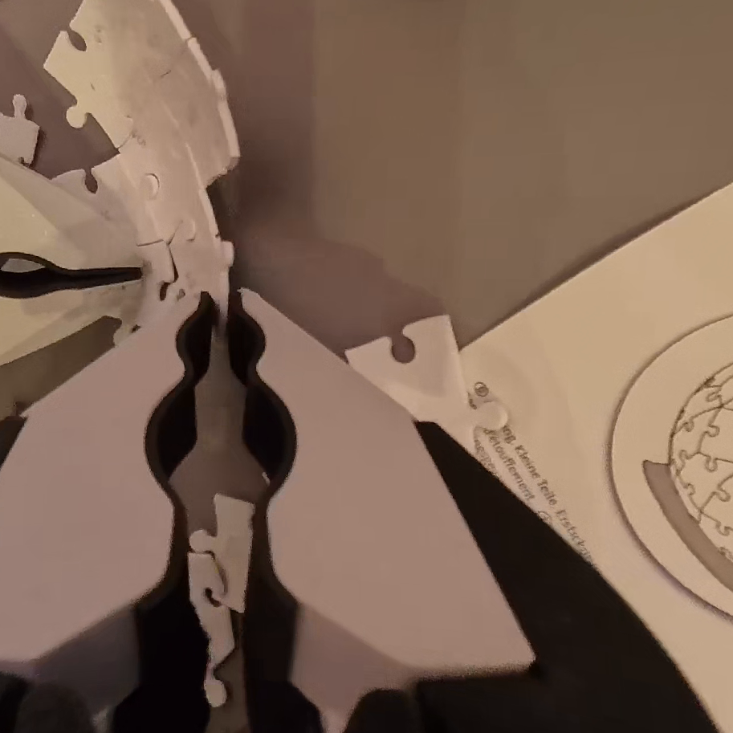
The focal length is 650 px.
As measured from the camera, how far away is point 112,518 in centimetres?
7.4

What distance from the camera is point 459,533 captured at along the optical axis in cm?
8.3

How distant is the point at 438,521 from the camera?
0.084 metres

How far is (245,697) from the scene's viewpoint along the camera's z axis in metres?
0.153

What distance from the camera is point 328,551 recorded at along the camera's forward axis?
0.250 ft

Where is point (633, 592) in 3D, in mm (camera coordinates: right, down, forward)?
(43, 39, 125)

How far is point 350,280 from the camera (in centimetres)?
14.8

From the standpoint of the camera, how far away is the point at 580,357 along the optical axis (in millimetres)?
130

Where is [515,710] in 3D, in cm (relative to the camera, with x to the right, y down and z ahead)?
(1.2, 3.2, 6.5)

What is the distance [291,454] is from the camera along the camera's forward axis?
9.0cm

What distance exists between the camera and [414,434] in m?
0.097
